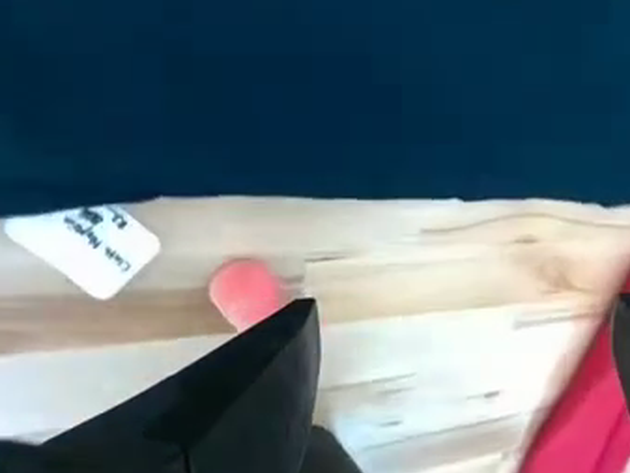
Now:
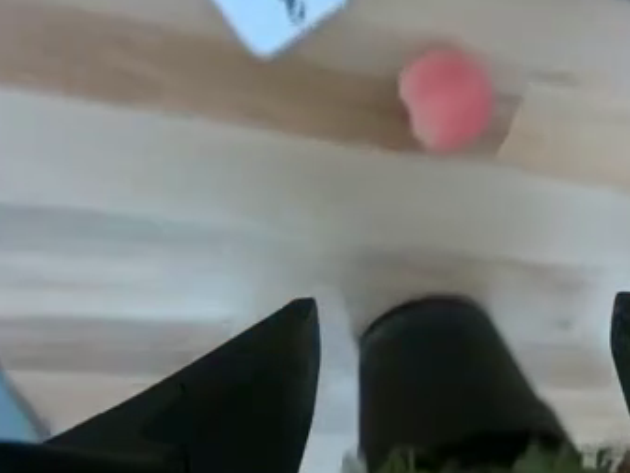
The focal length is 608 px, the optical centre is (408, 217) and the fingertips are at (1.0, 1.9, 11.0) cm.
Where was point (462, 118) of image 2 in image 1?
[260, 300]
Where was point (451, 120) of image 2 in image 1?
[252, 303]
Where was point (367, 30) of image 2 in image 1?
[179, 263]
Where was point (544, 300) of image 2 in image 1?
[371, 409]
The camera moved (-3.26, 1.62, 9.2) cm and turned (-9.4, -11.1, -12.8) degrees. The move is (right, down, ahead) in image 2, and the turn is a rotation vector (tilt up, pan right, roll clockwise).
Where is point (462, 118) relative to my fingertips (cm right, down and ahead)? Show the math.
Same point in image 1: (260, 300)
Lens distortion: small
With the camera's turn undone = (260, 300) rotated by (9.4, 11.1, 12.8) degrees = (377, 179)
Shift in x = 377 − 462 = -85 px
Pixels from centre = 377 − 408 = -31 px
Depth = (focal length × move right − pixels from centre × move ahead) ÷ shift = (608 × (-3.26) − (-31) × 9.2) ÷ (-85) = (-1982.08 − (-285.2)) ÷ (-85) = -1696.88 ÷ (-85) = 20.0 cm
Right of the camera = (x − centre x) × depth ÷ focal length = (462 − 408) × 20.0 ÷ 608 = 1.8 cm
Down from the camera = (y − centre y) × depth ÷ focal length = (118 − 217) × 20.0 ÷ 608 = -3.3 cm
From the fingertips = (right, down, depth) − fingertips = (1.8, -3.3, 20.0) − (1.0, 1.9, 11.0) = (0.8, -5.2, 9.0) cm
Between the fingers? no
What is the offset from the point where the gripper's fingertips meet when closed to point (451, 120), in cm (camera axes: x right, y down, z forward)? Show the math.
Same point in image 1: (252, 303)
Lens distortion: small
With the camera's turn undone = (252, 303) rotated by (9.4, 11.1, 12.8) degrees = (369, 180)
Shift in x = 369 − 451 = -82 px
Pixels from centre = 369 − 408 = -39 px
Depth = (focal length × move right − pixels from centre × move ahead) ÷ shift = (608 × (-3.26) − (-39) × 9.2) ÷ (-82) = (-1982.08 − (-358.8)) ÷ (-82) = -1623.28 ÷ (-82) = 19.8 cm
Right of the camera = (x − centre x) × depth ÷ focal length = (451 − 408) × 19.8 ÷ 608 = 1.4 cm
Down from the camera = (y − centre y) × depth ÷ focal length = (120 − 217) × 19.8 ÷ 608 = -3.2 cm
From the fingertips = (right, down, depth) − fingertips = (1.4, -3.2, 19.8) − (1.0, 1.9, 11.0) = (0.4, -5.1, 8.8) cm
Between the fingers? no
